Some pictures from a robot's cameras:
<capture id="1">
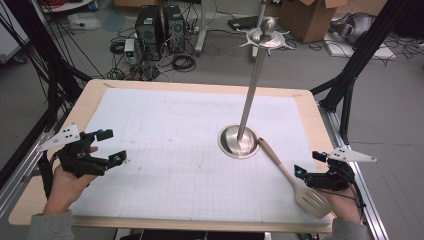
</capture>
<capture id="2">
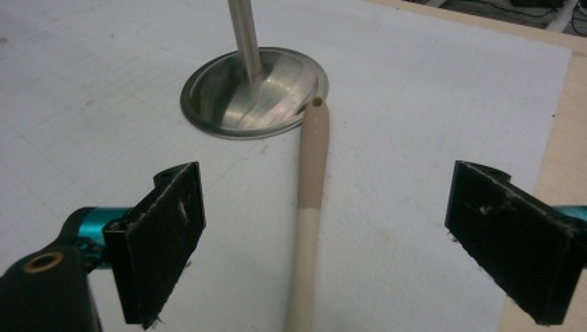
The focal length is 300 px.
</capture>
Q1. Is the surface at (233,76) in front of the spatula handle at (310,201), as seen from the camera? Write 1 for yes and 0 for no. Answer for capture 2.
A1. 0

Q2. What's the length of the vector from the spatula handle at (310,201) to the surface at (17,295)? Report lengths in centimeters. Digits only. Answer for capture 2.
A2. 17

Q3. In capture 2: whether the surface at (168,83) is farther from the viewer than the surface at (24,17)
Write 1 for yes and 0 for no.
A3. 0

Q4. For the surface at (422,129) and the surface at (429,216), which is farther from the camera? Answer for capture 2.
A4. surface at (422,129)

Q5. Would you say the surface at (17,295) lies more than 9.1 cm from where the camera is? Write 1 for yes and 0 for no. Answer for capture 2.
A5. 0

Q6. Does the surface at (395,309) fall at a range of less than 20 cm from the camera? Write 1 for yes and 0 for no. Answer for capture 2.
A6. 1

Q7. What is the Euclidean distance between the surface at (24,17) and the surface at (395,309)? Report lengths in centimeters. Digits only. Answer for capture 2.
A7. 62

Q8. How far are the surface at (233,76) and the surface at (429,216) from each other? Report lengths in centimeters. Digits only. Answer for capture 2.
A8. 22

